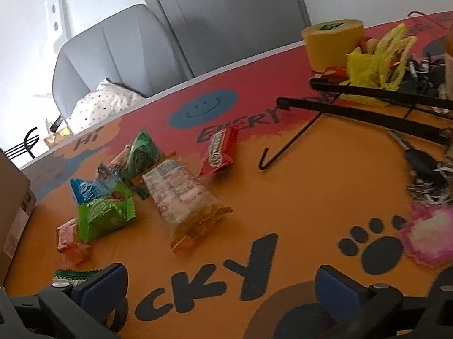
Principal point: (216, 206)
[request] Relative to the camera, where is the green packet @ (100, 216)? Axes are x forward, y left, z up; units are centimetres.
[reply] (26.0, 10.3, -2.1)
